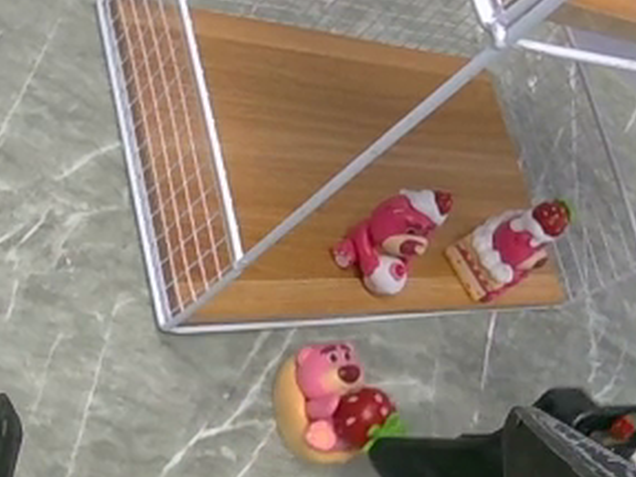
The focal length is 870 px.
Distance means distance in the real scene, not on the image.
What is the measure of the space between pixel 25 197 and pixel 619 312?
1.425 ft

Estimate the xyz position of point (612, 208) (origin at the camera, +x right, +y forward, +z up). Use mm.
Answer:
(232, 693, 23)

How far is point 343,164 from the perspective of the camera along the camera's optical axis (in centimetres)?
52.6

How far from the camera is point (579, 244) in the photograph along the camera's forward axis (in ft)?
2.131

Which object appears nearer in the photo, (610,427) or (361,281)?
(610,427)

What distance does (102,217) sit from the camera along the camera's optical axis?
0.434 m

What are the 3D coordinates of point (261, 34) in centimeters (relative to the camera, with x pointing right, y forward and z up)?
(-3.4, 53.4, 12.2)

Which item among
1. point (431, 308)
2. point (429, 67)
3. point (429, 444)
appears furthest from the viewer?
point (429, 67)

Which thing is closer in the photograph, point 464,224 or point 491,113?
point 464,224

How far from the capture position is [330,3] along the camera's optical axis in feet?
1.974

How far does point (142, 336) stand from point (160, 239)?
51 mm

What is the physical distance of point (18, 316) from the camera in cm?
38.7

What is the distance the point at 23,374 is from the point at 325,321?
171 millimetres

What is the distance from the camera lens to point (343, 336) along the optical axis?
1.601ft

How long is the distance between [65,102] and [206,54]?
0.092 metres

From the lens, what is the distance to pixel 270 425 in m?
0.437

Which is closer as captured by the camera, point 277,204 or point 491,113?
point 277,204

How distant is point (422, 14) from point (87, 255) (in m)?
0.347

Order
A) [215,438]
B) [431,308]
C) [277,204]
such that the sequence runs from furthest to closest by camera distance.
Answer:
[431,308] → [277,204] → [215,438]

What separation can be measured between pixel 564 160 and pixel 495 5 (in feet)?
1.485

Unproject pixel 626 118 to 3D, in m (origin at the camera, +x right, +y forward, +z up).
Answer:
(0.263, 0.759, 0.102)

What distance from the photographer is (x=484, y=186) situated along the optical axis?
0.591m

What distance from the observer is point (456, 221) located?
22.08 inches
